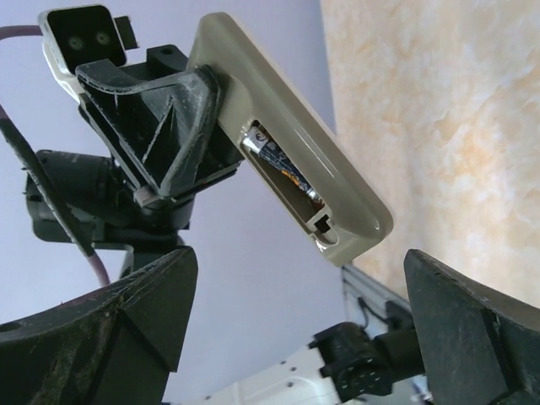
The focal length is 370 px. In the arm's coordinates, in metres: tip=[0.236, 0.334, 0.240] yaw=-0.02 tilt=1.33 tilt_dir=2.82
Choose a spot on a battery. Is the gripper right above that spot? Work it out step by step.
Battery: pixel (261, 145)
Where the gripper would land: (368, 243)
Error right in the picture ≈ -0.044 m
Error up in the picture ≈ 0.031 m
Picture right, in the arm's axes = (cos(yaw), sin(yaw)) = (cos(-0.02), sin(-0.02)) = (1.000, -0.020)
Picture up, in the arm's axes = (-sin(yaw), cos(yaw)) = (0.020, 1.000)
Move = error right · picture right + error up · picture up = -0.044 · (1.000, -0.020) + 0.031 · (0.020, 1.000) = (-0.043, 0.032) m
New position = tip + move = (0.236, 0.334) + (-0.043, 0.032) = (0.193, 0.366) m
Distance to move = √((-0.043)² + 0.032²) = 0.054 m
Lined up (within 0.02 m)? 0.054 ≥ 0.02, so no
